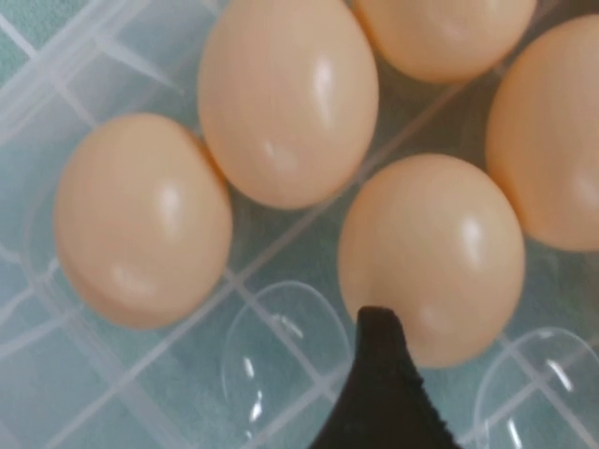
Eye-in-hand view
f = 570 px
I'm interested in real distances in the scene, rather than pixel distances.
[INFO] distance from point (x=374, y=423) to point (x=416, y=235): 2.6 in
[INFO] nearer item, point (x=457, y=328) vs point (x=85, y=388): Point (x=457, y=328)
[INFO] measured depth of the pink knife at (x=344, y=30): Not in this picture
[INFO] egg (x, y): (x=430, y=257)
